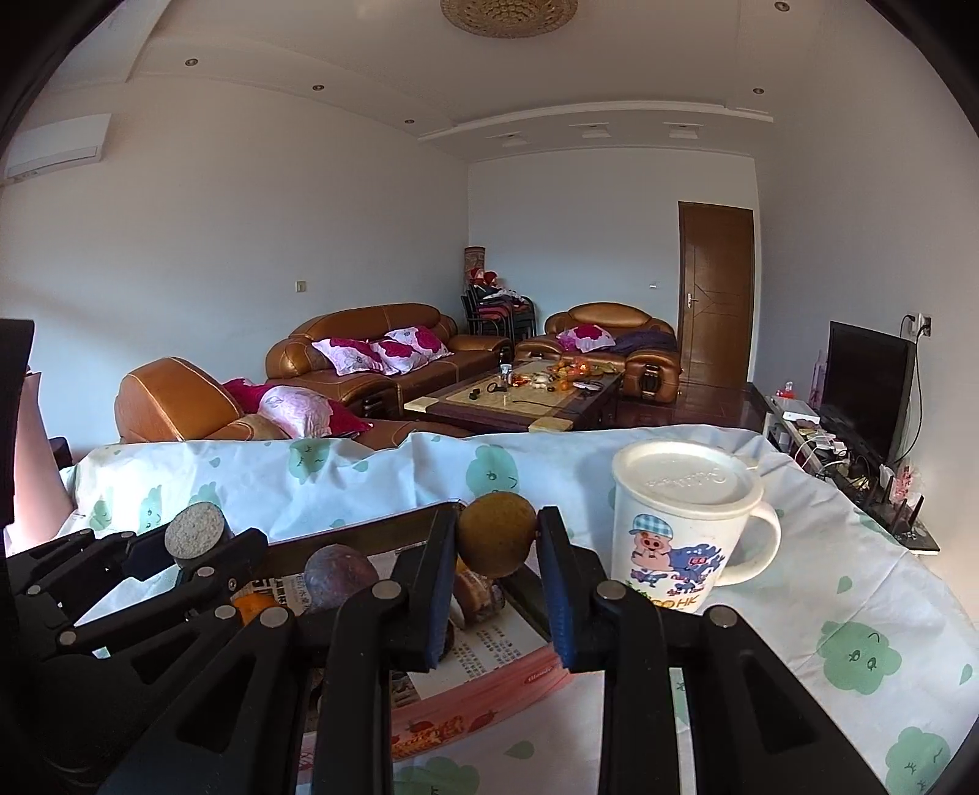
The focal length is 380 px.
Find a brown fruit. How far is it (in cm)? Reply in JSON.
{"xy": [494, 536], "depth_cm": 10.8}
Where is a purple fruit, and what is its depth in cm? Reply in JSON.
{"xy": [335, 572], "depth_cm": 19.5}
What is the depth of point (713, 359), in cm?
370.8
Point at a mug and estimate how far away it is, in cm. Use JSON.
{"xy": [684, 498], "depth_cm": 18.7}
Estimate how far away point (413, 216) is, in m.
3.506
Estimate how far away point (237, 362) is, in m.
2.160
